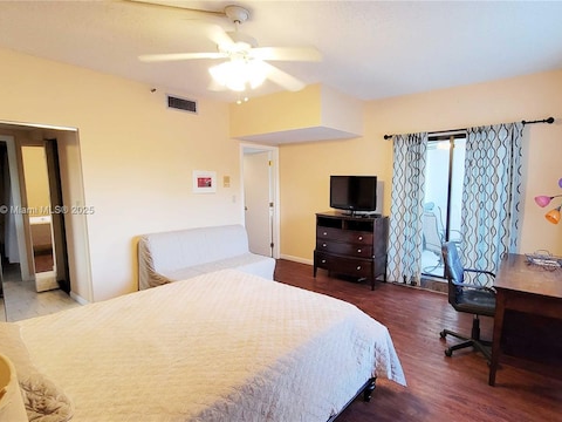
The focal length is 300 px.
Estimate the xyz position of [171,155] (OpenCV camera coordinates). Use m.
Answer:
(-1.34, -0.70, 4.05)

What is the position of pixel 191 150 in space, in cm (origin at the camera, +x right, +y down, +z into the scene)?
(-115, -80, 423)

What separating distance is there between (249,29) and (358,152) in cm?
256

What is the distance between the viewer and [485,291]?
2.52 m

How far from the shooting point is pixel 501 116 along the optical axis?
315 cm

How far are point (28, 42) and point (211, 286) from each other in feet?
8.41

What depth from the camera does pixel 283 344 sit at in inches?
59.0

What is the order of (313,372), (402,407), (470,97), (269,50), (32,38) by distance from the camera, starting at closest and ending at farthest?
(313,372) → (402,407) → (269,50) → (32,38) → (470,97)

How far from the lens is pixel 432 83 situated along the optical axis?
3378 millimetres

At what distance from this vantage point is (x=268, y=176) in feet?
18.1

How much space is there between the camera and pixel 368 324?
1.85m

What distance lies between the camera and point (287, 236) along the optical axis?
18.2 ft

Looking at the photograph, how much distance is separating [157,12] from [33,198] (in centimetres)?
265

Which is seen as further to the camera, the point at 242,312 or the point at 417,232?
the point at 417,232

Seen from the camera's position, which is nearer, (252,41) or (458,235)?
(252,41)

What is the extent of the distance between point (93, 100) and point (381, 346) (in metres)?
3.64

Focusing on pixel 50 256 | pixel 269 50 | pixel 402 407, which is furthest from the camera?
pixel 50 256

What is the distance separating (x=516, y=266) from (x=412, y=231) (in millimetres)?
1552

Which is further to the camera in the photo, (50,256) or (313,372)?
(50,256)

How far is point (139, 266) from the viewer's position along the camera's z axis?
380 centimetres

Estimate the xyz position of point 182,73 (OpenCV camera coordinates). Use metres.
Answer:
(-1.02, -1.46, 3.40)

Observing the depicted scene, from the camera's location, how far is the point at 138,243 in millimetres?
3810

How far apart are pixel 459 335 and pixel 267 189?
385 cm
